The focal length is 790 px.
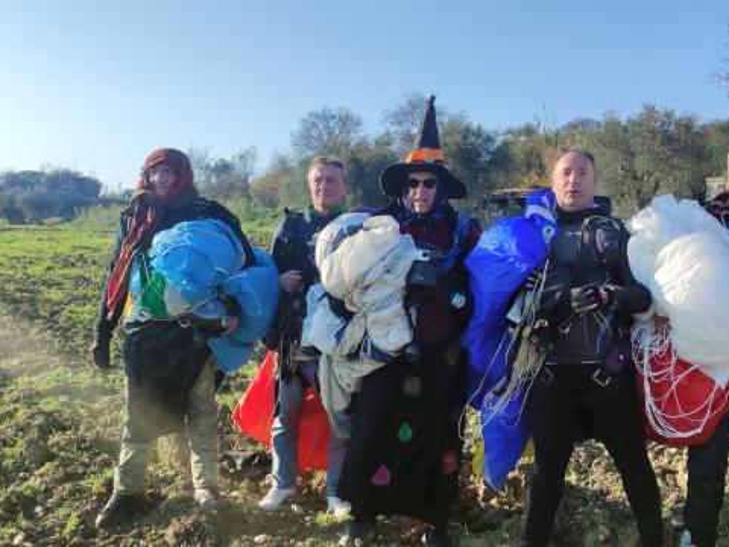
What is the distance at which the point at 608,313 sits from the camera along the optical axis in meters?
2.83

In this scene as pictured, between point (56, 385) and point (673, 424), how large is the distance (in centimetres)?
500

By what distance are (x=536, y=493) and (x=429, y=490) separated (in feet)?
1.86

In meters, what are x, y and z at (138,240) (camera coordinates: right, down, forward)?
(-1.02, -0.15, 3.76)

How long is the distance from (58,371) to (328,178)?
417 cm

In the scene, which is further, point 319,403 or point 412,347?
point 319,403

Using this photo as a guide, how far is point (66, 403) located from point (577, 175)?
432cm

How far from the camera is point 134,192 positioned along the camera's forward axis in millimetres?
3865

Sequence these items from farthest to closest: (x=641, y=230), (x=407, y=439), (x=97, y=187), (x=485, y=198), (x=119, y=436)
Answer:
(x=97, y=187) > (x=485, y=198) > (x=119, y=436) > (x=407, y=439) > (x=641, y=230)

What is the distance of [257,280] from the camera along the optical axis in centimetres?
366

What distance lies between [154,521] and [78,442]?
1.38 meters

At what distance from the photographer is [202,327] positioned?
359cm

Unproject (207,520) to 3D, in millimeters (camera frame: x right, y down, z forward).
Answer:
(-702, 1117, 3687)

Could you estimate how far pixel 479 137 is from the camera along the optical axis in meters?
23.5

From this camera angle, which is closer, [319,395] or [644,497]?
[644,497]

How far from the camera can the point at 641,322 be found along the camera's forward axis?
2.85 meters

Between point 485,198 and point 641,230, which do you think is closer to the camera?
point 641,230

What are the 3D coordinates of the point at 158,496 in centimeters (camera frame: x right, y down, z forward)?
(-101, 110, 407)

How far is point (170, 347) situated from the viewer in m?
3.67

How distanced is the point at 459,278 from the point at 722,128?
3064cm

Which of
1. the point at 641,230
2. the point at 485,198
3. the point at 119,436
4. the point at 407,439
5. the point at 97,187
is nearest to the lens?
the point at 641,230

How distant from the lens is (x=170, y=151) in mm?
3816

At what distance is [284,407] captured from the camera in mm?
3788
